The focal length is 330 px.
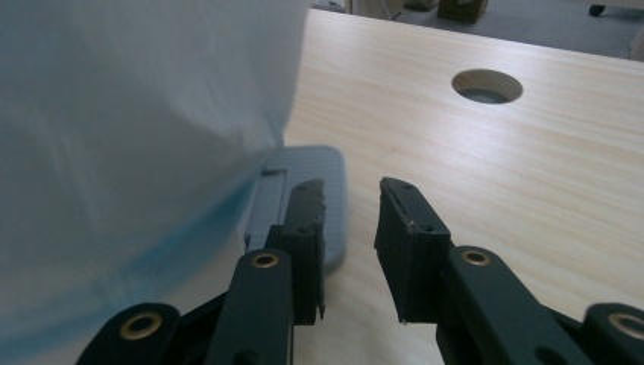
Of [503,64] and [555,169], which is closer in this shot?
[555,169]

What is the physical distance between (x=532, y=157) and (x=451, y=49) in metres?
0.162

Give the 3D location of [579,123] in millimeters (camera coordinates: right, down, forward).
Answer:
(195, -44, 247)

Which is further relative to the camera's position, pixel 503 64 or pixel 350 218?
pixel 503 64

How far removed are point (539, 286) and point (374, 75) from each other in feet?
0.727

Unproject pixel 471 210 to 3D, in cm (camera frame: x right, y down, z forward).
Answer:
(9.2, 1.7, 20.1)

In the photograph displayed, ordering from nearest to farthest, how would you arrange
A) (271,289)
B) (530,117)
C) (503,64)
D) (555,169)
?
1. (271,289)
2. (555,169)
3. (530,117)
4. (503,64)

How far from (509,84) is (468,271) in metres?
0.292

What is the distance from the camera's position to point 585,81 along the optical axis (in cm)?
28.3

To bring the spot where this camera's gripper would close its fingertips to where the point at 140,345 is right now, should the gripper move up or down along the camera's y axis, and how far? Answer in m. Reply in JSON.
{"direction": "down", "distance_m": 0.019}

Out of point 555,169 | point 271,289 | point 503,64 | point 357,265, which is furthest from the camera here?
point 503,64

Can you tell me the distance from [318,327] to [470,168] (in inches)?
5.75

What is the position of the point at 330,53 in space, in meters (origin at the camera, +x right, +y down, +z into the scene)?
(0.009, -0.135, 0.347)

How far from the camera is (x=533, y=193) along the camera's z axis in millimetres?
206

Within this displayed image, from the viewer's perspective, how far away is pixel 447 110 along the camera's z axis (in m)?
0.270

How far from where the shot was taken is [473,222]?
0.195 m

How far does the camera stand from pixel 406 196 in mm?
93

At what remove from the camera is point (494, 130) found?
9.83 inches

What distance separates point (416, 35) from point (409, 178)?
218mm

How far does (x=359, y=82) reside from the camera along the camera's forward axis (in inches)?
12.03

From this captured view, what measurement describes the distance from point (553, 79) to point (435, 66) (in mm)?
101

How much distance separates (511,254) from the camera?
0.588 ft

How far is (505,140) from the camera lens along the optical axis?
24.1 cm

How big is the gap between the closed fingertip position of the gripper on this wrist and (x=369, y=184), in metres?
0.111

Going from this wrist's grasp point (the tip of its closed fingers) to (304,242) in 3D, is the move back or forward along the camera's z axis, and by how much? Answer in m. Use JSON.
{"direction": "back", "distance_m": 0.036}

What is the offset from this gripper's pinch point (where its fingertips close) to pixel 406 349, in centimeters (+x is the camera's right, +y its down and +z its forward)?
(3.0, 7.0, 3.8)

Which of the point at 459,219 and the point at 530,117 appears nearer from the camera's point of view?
the point at 459,219
